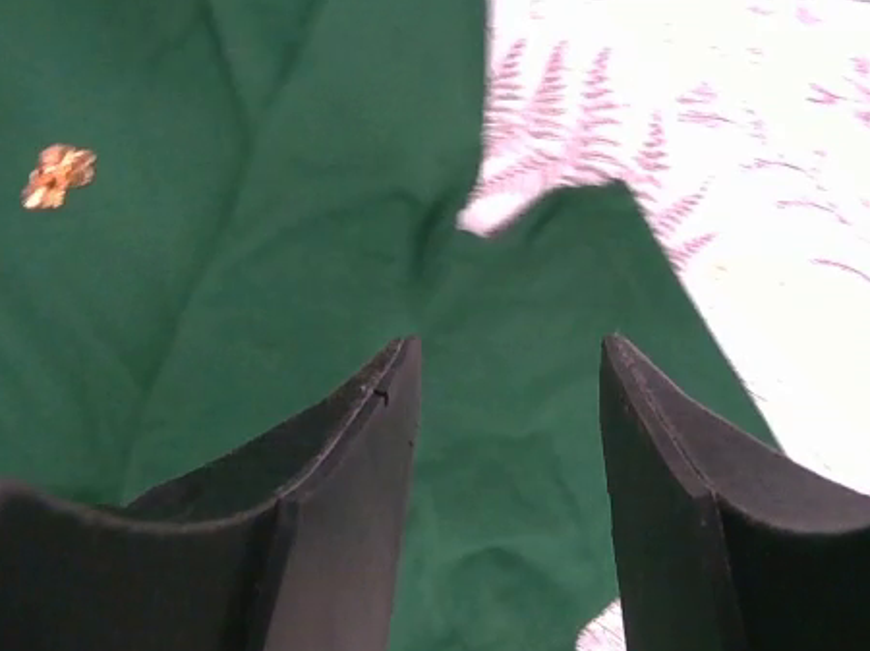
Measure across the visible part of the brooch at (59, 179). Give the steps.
Actual size ≈ 3.0 cm
Endpoints: (44, 210), (75, 148)
Size in pixels = √((75 − 44)² + (210 − 148)²) = 69 px
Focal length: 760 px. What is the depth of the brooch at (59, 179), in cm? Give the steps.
Depth = focal length × actual size ÷ size in pixels = 760 × 3.0 ÷ 69 = 33.0 cm
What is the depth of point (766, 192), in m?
0.345
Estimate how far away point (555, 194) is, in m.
0.334
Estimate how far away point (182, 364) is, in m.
0.286
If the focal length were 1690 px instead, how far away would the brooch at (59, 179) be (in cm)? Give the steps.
Depth = focal length × actual size ÷ size in pixels = 1690 × 3.0 ÷ 69 = 73.5 cm
